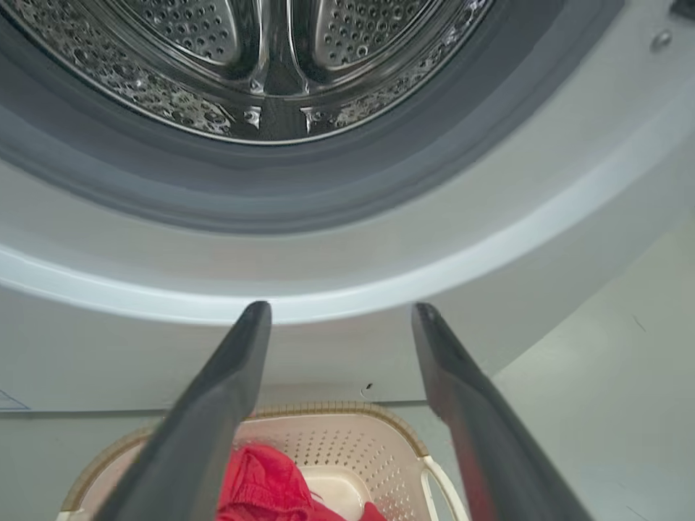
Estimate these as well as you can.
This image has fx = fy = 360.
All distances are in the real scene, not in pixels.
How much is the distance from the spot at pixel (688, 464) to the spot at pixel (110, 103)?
Estimated: 73.5 cm.

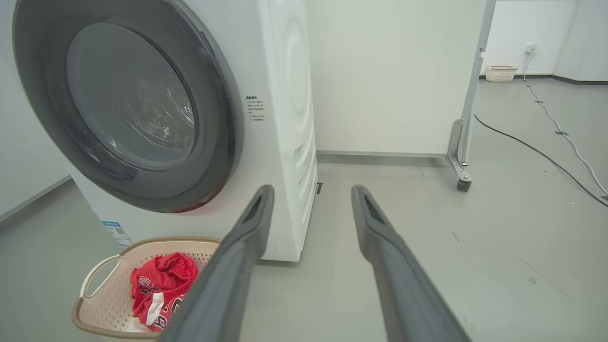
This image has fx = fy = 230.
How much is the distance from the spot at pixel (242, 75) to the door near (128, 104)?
Estimated: 28.6 cm.

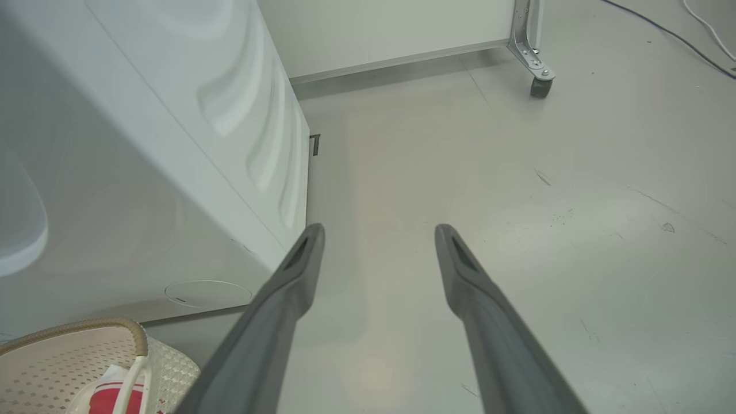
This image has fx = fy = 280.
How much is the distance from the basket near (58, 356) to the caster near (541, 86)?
Estimated: 90.8 cm.

